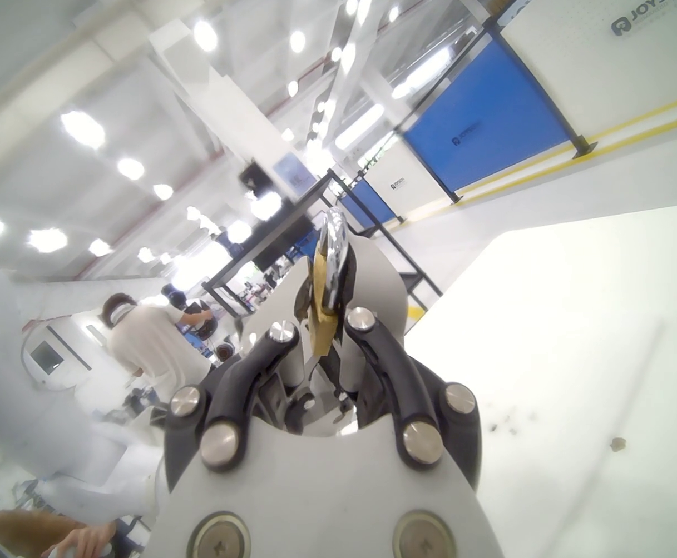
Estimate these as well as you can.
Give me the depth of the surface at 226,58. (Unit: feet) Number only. 9.6
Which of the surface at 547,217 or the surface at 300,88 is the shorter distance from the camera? surface at 547,217
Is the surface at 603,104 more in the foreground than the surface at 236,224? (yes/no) yes
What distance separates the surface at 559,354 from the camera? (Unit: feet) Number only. 1.1
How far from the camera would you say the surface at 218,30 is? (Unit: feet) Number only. 8.3
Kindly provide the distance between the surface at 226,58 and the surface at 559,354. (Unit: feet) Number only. 13.5
